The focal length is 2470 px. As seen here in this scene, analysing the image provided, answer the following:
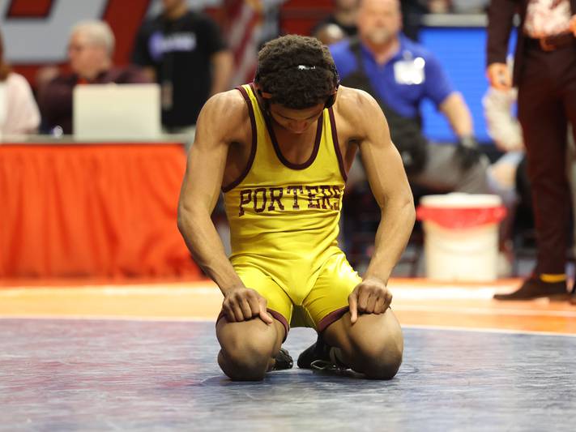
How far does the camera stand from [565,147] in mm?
11386

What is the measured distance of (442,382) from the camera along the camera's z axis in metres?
6.77

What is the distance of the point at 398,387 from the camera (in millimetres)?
6585

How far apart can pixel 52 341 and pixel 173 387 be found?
2.20 m

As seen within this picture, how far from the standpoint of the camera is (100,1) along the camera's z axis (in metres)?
22.0

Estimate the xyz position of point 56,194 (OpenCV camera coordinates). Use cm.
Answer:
(-135, -12, 1436)

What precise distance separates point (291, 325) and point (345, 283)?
1.01 feet

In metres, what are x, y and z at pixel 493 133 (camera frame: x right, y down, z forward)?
(1.33, -0.53, 15.97)

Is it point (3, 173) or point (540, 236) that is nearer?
point (540, 236)

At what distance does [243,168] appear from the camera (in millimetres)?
7208

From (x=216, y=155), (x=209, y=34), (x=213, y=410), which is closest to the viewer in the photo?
(x=213, y=410)

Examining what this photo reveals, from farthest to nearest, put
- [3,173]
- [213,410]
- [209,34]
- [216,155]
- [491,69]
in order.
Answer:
[209,34], [3,173], [491,69], [216,155], [213,410]

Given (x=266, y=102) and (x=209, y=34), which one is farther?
(x=209, y=34)

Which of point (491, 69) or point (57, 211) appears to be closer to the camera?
point (491, 69)

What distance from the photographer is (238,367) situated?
22.1 feet

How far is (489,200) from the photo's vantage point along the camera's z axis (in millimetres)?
14582

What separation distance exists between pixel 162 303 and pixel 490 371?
469cm

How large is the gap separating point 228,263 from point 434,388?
2.31ft

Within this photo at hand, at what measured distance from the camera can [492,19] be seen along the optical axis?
11.6 metres

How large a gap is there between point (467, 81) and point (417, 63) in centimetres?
410

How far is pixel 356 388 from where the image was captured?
21.6 ft

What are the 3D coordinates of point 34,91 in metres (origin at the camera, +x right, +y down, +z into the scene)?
(-2.14, -1.06, 20.88)

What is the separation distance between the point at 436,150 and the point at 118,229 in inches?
78.9
